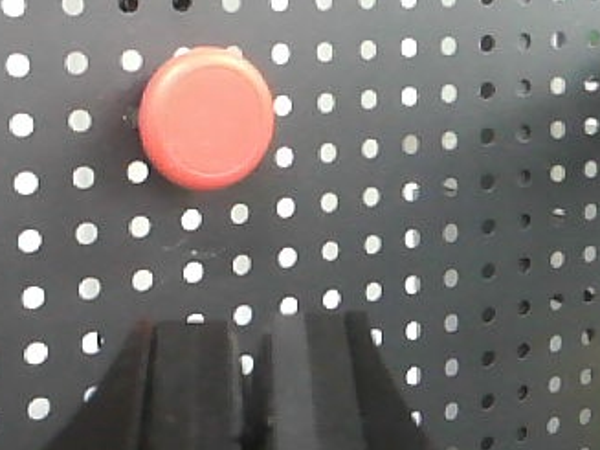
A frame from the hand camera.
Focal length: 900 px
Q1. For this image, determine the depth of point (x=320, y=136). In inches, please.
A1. Roughly 11.3 in

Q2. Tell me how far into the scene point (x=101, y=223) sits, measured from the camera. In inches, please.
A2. Roughly 10.1 in

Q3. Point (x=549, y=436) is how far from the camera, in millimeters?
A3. Roughly 365 mm

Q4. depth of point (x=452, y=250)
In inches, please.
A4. Roughly 12.7 in

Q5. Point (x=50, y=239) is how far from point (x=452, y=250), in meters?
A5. Roughly 0.143 m

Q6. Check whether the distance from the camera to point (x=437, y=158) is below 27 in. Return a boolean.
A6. True

